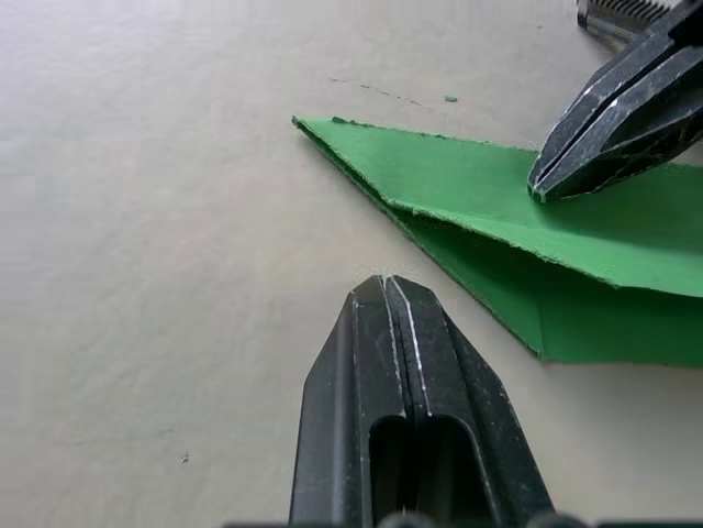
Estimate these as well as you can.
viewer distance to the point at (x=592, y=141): 0.118m.
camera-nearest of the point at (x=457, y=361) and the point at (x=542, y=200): The point at (x=457, y=361).
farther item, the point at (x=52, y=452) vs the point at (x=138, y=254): The point at (x=138, y=254).
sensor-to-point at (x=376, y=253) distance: 0.124m.
